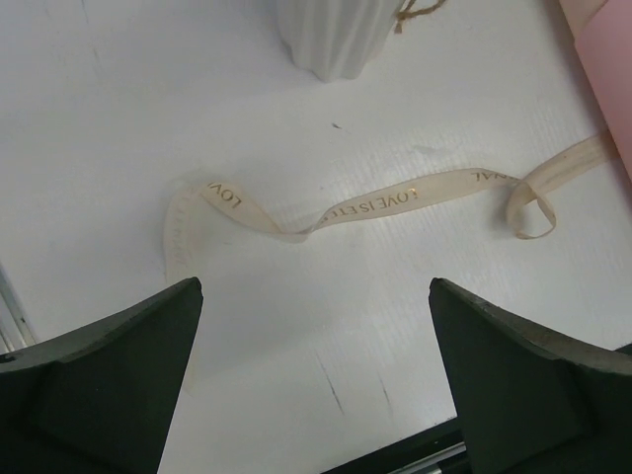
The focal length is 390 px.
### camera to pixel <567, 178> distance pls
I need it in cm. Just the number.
32.0

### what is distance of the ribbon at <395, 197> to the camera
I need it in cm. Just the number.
31.6

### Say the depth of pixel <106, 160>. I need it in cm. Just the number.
30.4

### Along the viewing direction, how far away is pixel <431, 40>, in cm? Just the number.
30.7

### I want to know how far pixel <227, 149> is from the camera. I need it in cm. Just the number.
30.7

